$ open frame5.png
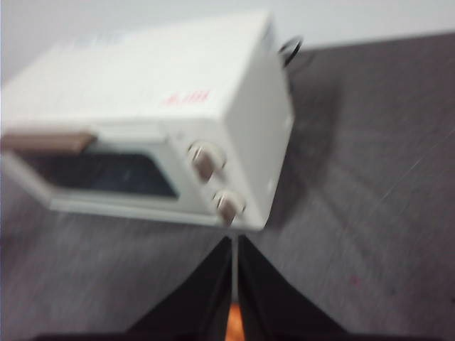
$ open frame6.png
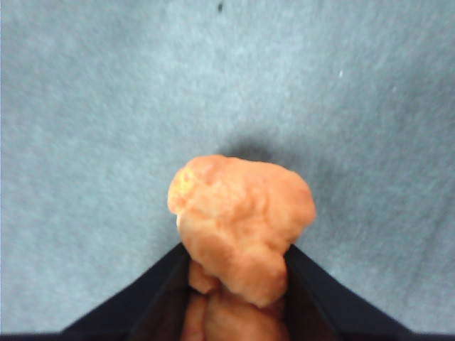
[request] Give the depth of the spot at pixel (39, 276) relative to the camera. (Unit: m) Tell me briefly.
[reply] Depth: 0.151 metres.
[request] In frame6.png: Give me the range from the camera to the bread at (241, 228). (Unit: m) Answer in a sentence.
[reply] It's about 0.099 metres away.
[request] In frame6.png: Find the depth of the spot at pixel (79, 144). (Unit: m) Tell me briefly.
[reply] Approximately 0.155 metres.
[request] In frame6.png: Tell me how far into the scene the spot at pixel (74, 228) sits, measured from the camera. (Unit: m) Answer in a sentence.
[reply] The spot at pixel (74, 228) sits about 0.152 metres away.
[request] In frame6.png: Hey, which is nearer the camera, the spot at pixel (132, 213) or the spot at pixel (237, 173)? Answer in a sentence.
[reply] I'd say the spot at pixel (237, 173).
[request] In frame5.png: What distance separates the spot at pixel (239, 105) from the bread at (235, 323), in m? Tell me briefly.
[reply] Around 0.210 metres.
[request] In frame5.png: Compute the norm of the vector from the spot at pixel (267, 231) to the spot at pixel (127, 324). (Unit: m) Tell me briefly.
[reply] Close to 0.197 metres.
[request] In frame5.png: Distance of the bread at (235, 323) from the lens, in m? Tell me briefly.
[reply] Roughly 0.316 metres.
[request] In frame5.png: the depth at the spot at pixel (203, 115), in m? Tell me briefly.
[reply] Looks like 0.263 metres.
